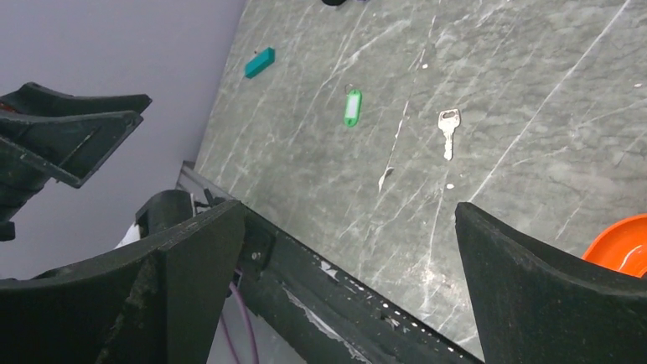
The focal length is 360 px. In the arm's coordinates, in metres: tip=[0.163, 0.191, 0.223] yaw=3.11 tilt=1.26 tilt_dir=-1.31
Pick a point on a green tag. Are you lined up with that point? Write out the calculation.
Green tag: at (354, 97)
Where the gripper would land if it went straight down: (530, 236)
Offset right in the picture: about -0.197 m
Offset up in the picture: about 0.188 m
Picture right, in the arm's axes = (cos(yaw), sin(yaw)) = (cos(3.11), sin(3.11)) = (-1.000, 0.032)
Picture up, in the arm's axes = (-sin(yaw), cos(yaw)) = (-0.032, -1.000)
Move = offset right * picture right + offset up * picture up = -0.197 * (-1.000, 0.032) + 0.188 * (-0.032, -1.000) = (0.191, -0.194) m
New position = tip + move = (0.163, 0.191) + (0.191, -0.194) = (0.354, -0.003) m
Length of the move = sqrt(0.191^2 + (-0.194)^2) = 0.272 m
Lined up (within 0.02 m)? 0.272 >= 0.02, so no
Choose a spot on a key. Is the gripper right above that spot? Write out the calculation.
Key: at (450, 118)
Where the gripper would land if it went straight down: (530, 236)
Offset right in the picture: about -0.064 m
Offset up in the picture: about 0.123 m
Picture right, in the arm's axes = (cos(yaw), sin(yaw)) = (cos(3.11), sin(3.11)) = (-1.000, 0.032)
Picture up, in the arm's axes = (-sin(yaw), cos(yaw)) = (-0.032, -1.000)
Move = offset right * picture right + offset up * picture up = -0.064 * (-1.000, 0.032) + 0.123 * (-0.032, -1.000) = (0.060, -0.125) m
New position = tip + move = (0.163, 0.191) + (0.060, -0.125) = (0.223, 0.066) m
Length of the move = sqrt(0.060^2 + (-0.125)^2) = 0.139 m
Lined up (within 0.02 m)? 0.139 >= 0.02, so no
